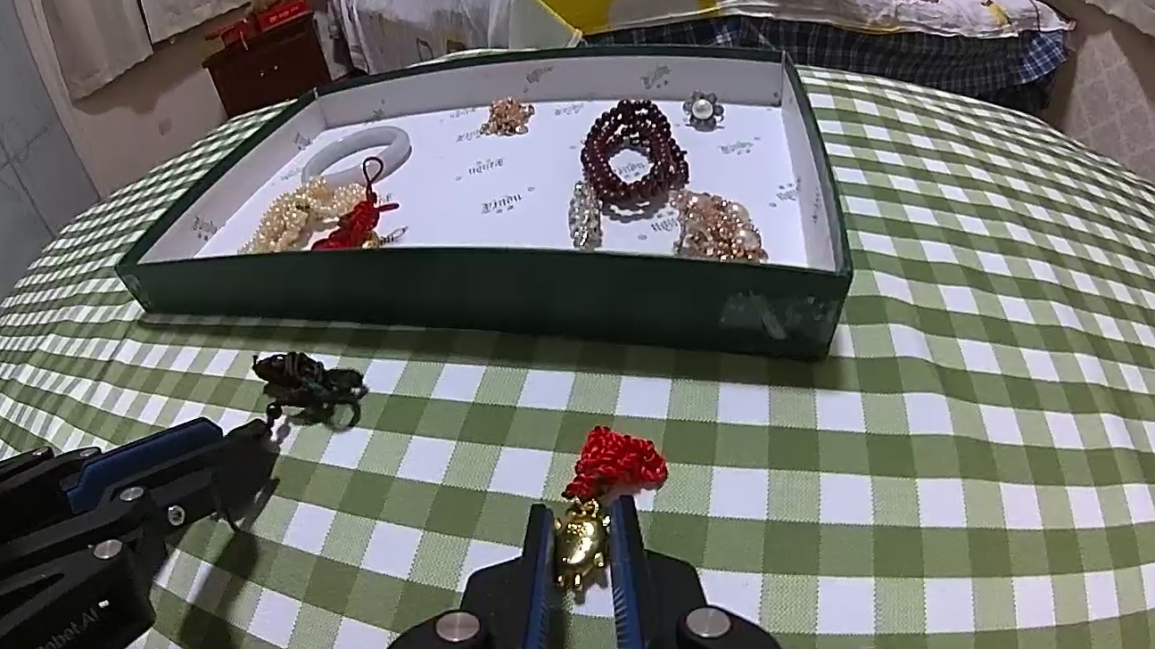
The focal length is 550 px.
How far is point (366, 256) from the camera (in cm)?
16.3
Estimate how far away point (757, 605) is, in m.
0.11
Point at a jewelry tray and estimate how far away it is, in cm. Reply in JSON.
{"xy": [484, 255], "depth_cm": 15.2}
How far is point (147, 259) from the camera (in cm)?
22.6
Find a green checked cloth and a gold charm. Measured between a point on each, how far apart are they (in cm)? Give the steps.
Green checked cloth: pixel (1039, 472), depth ≈ 11.9 cm
Gold charm: pixel (583, 532), depth ≈ 12.7 cm
Difference across the image ≈ 13.7 cm
Depth difference = 12.7 - 11.9 = 0.8 cm
Straight-line distance = √(difference across the image² + depth difference²) = √(13.7² + 0.8²) = 13.7 cm
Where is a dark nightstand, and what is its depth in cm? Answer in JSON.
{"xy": [281, 61], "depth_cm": 158.6}
